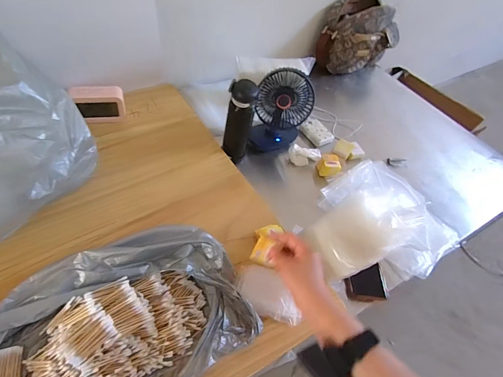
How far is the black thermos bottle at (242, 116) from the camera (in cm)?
76.5
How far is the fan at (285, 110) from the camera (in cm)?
84.9
